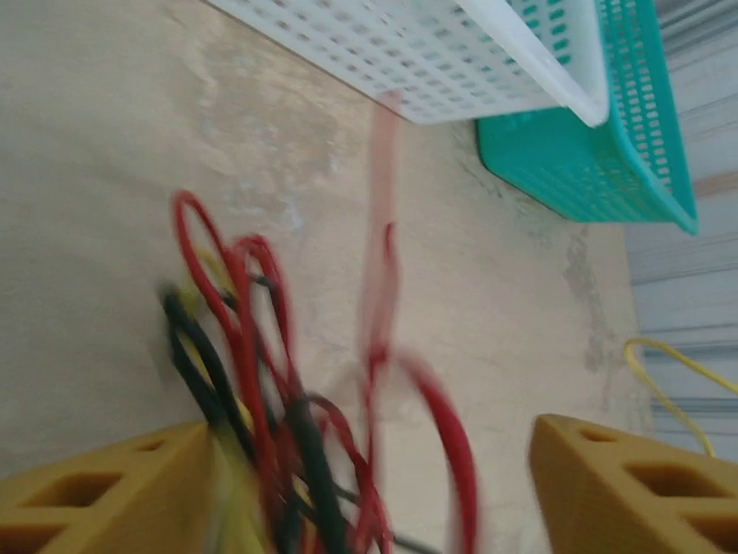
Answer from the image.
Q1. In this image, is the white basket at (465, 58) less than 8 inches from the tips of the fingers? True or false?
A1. true

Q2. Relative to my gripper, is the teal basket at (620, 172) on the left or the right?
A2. right

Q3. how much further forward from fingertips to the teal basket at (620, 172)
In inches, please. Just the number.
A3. 8.8

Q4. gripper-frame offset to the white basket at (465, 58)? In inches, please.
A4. right by 1.7, up by 2.8, forward by 5.8

